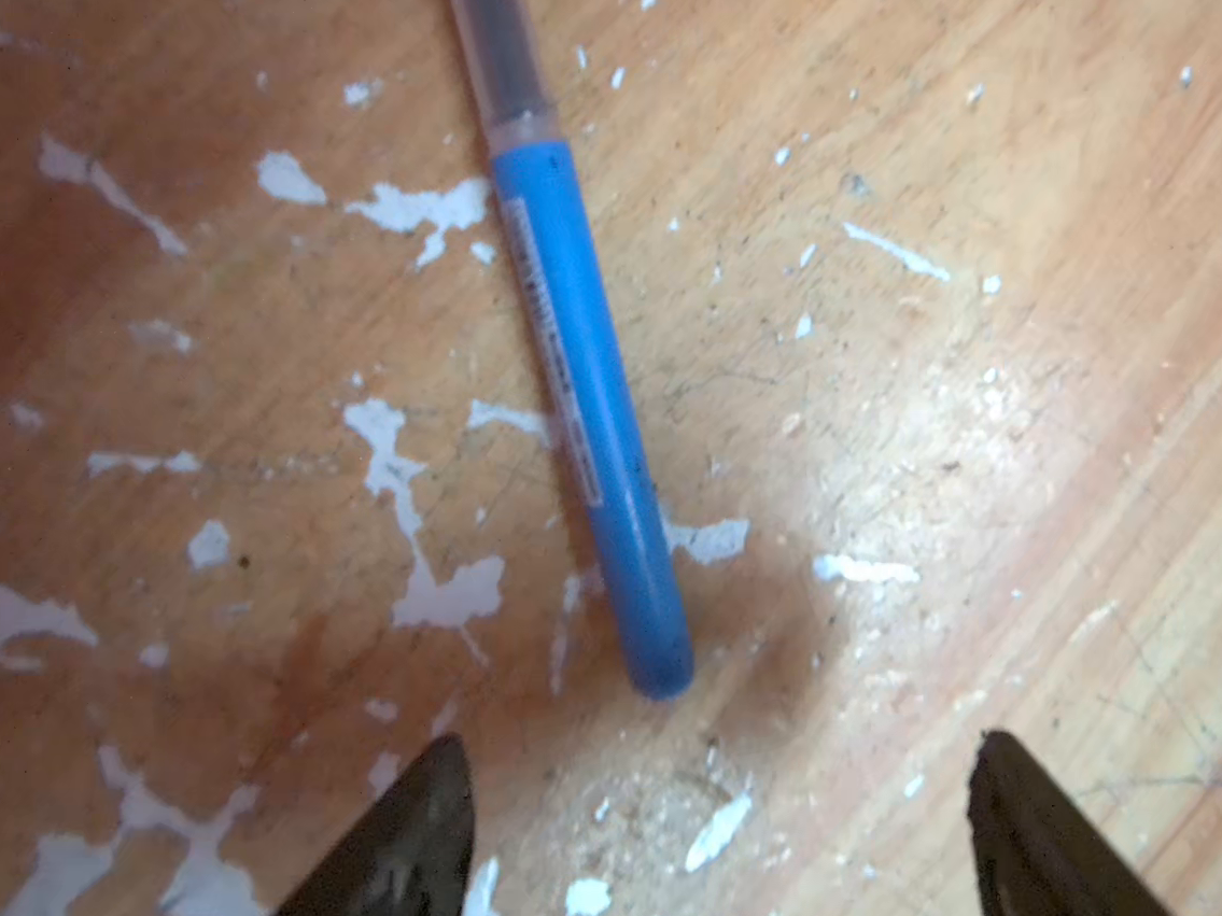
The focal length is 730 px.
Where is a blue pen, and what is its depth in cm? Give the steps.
Pixel: (576, 341)
Edge pixels: (515, 272), (596, 252)
Size in the image = √((596 - 515)² + (272 - 252)²) = 83 px
Real size ≈ 1.2 cm
Depth = focal length · real size / size in the image = 730 · 1.2 / 83 = 10.6 cm
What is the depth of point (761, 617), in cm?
12.2
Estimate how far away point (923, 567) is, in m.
0.13
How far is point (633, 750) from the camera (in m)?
0.12
